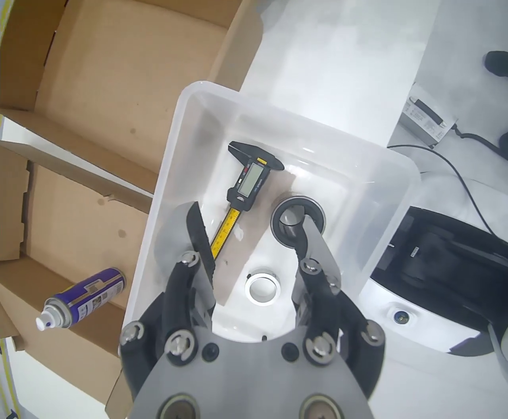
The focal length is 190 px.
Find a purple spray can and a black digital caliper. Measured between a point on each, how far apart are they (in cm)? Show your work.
Purple spray can: at (80, 298), depth ≈ 22.7 cm
Black digital caliper: at (248, 183), depth ≈ 23.1 cm
Difference across the image ≈ 25.6 cm
Depth difference = 23.1 − 22.7 = 0.4 cm
Total distance = √(difference across the image² + depth difference²) = √(25.6² + 0.4²) = 25.6 cm
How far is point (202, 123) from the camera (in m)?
0.176
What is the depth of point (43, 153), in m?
0.272
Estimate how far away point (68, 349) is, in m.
0.292
